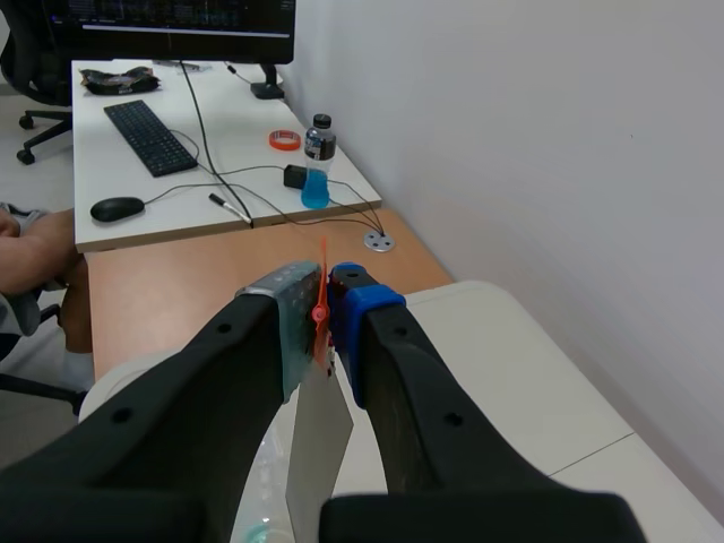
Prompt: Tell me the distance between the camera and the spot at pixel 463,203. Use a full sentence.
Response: From the look of it, the spot at pixel 463,203 is 88.5 cm from the camera.

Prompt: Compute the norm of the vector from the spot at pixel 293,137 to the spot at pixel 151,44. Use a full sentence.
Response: Measured in 3D, the distance from the spot at pixel 293,137 to the spot at pixel 151,44 is 43.1 cm.

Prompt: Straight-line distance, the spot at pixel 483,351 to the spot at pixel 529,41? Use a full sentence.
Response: Between the spot at pixel 483,351 and the spot at pixel 529,41, the distance is 47.1 cm.

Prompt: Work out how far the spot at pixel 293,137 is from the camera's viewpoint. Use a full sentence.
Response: The z-distance from the camera to the spot at pixel 293,137 is 129.0 cm.

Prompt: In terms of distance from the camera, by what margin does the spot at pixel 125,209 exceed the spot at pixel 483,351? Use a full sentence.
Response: The camera's distance to the spot at pixel 125,209 is greater than its distance to the spot at pixel 483,351 by 37.8 cm.

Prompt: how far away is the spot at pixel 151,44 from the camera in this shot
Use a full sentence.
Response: From where the picture was taken, the spot at pixel 151,44 is about 114.5 cm away.

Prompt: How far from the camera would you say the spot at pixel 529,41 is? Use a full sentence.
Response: The camera sees the spot at pixel 529,41 at a depth of 66.4 cm.

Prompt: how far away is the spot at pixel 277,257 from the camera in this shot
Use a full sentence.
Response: From the lens, the spot at pixel 277,257 is about 94.5 cm away.

